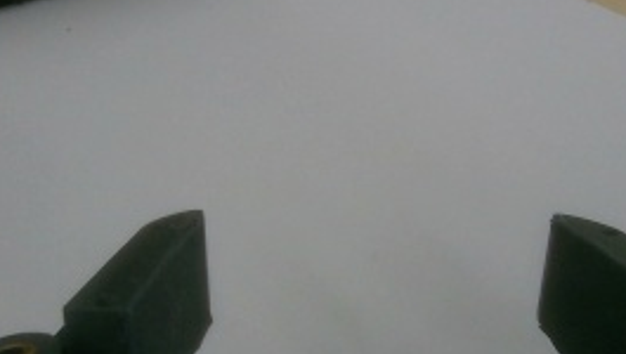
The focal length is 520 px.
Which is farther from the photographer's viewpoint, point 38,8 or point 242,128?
point 38,8

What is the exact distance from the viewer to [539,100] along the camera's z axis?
1.001 ft

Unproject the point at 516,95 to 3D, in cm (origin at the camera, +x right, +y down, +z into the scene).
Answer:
(12.2, -4.9, 30.7)

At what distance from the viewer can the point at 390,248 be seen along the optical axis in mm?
223

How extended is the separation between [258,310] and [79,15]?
0.245 metres

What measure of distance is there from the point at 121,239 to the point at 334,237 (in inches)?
3.58

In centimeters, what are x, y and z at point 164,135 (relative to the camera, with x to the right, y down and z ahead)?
(-7.5, -2.1, 26.6)

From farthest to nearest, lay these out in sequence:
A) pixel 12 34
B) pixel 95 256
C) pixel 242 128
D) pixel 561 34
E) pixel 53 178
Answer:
pixel 561 34 > pixel 12 34 > pixel 242 128 > pixel 53 178 > pixel 95 256

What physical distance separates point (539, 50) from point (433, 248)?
0.194 m

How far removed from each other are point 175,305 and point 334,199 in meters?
0.162

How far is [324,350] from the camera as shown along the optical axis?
0.189 meters

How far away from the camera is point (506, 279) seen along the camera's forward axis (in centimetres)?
21.5

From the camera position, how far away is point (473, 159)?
0.266m

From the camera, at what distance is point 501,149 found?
273mm

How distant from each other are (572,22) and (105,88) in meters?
0.321

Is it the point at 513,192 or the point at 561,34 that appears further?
the point at 561,34

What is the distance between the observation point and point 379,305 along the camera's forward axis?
20.3 cm

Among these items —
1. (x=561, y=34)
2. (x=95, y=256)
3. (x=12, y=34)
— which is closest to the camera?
(x=95, y=256)

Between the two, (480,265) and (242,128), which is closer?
(480,265)

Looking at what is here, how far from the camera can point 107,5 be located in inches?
13.71

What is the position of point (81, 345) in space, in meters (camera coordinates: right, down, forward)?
(-0.031, 0.023, 0.068)

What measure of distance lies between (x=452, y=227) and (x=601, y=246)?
151 mm

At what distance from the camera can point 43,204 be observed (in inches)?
9.05
